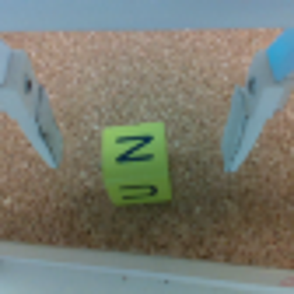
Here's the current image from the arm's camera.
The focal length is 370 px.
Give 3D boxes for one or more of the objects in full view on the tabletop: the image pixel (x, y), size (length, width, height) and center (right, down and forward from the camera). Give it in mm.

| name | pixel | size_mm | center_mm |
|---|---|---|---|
| yellow-green letter cube | [134, 159] | [36, 36, 34] | [-5, 11, 214] |

